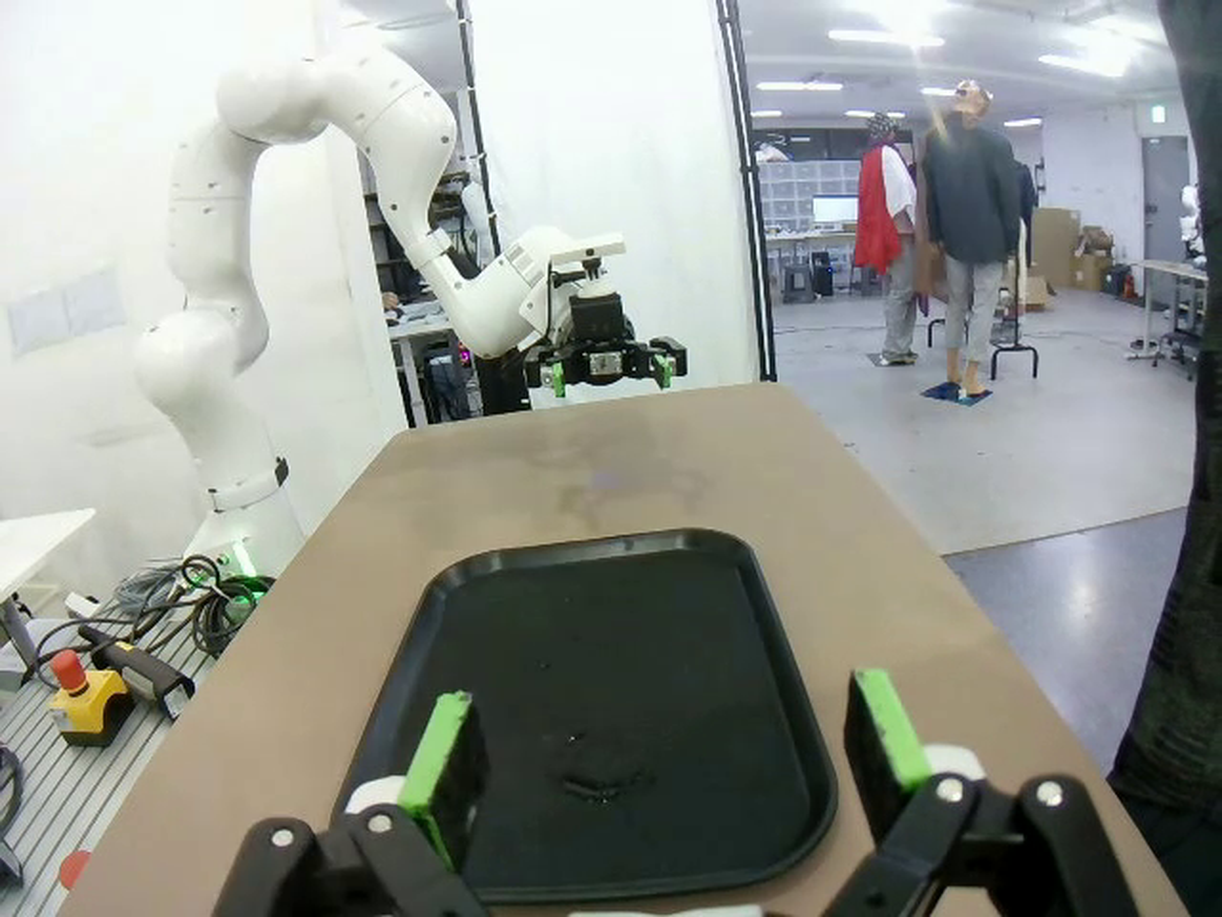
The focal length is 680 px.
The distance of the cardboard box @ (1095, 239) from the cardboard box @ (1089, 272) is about 0.405 m.
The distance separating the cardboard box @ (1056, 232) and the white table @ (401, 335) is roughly 7.334 m.
